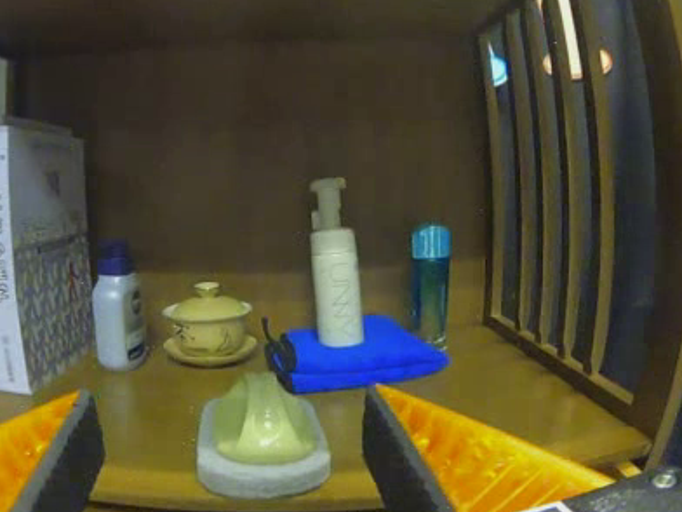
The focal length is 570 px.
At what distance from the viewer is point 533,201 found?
19.61 inches

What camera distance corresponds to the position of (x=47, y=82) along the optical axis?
0.55 meters

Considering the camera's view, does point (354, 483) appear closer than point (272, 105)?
Yes

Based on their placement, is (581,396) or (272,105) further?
(272,105)

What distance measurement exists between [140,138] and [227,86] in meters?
0.11

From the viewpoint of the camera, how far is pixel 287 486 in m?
0.29

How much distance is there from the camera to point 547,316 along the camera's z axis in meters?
0.47

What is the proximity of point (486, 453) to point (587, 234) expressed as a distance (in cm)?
33.4

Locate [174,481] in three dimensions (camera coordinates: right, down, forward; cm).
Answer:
(-8.8, 15.6, 30.3)

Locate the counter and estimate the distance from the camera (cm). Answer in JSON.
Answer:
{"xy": [157, 413], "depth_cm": 39.8}

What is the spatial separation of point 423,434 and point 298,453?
0.18 m

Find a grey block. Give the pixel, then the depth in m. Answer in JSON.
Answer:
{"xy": [265, 483], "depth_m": 0.285}

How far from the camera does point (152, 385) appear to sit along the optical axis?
1.483ft

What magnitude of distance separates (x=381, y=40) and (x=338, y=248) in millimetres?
263

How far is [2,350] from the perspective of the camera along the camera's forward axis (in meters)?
0.38

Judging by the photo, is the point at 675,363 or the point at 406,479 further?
the point at 675,363

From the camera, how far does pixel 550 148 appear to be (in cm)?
44.5

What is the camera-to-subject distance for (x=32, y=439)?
0.391ft

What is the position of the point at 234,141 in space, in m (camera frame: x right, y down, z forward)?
(-0.111, -0.136, 0.578)
